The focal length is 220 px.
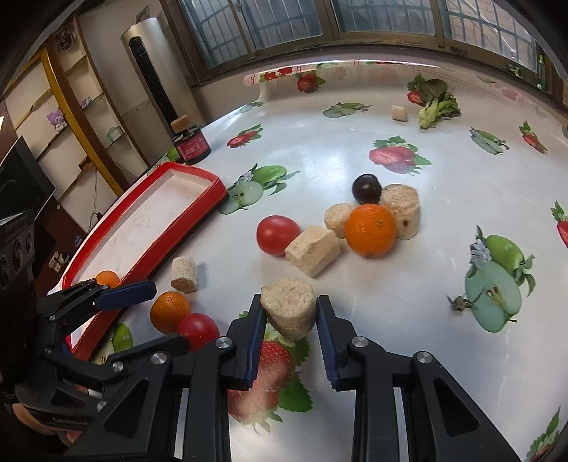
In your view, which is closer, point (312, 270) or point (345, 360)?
point (345, 360)

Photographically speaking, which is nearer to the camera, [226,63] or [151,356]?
[151,356]

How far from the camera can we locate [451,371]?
0.089m

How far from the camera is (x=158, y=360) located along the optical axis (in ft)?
0.202

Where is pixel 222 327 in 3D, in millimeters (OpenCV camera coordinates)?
(-50, 62, 150)

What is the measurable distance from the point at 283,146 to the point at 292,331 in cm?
26.3

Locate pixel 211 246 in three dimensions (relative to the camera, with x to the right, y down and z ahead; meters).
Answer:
(-0.077, 0.001, 0.206)

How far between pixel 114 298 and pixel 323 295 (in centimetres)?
16.3

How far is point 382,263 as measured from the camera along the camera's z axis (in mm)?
148

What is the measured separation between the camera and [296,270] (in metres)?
0.163

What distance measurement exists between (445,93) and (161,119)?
81.03 inches

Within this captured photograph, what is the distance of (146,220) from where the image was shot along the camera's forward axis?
0.278 metres

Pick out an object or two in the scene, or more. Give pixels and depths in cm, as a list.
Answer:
- upright cork-like block (289, 307): 10.3 cm

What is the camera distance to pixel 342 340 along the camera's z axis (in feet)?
0.265

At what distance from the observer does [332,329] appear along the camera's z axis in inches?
3.49

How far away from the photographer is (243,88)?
1357mm

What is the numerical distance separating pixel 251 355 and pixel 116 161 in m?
2.256

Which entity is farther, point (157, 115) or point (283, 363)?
point (157, 115)
